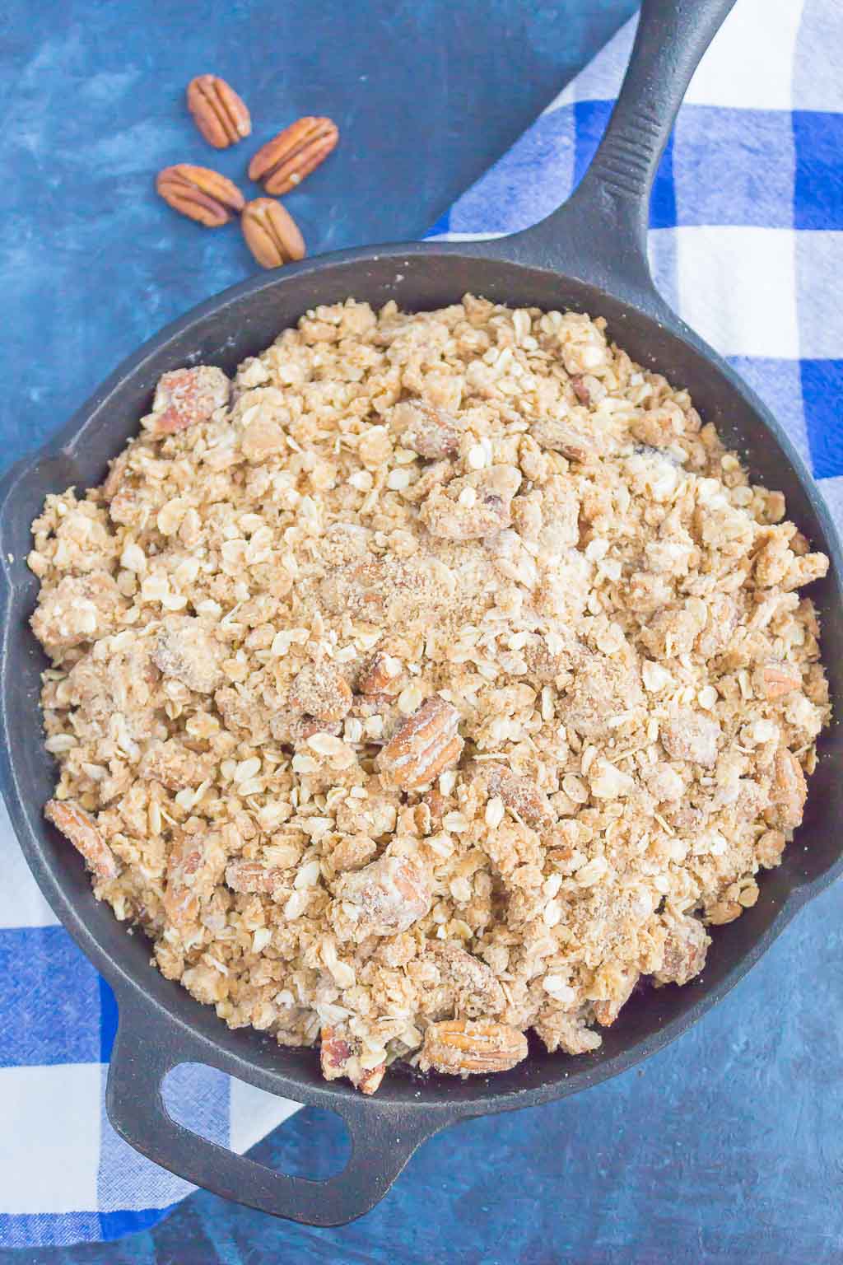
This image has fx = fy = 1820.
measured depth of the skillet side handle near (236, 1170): 20.7 inches
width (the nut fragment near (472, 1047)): 0.6 inches
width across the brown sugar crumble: 9.0 inches
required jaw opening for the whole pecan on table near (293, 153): 0.7 inches
